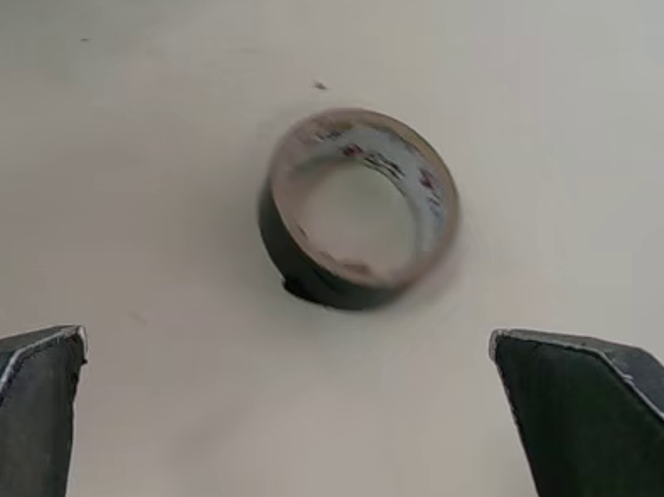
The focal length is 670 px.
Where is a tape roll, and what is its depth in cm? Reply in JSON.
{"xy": [331, 138], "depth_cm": 19.0}
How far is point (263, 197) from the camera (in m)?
0.185
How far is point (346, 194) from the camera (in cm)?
19.7
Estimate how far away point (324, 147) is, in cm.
19.1
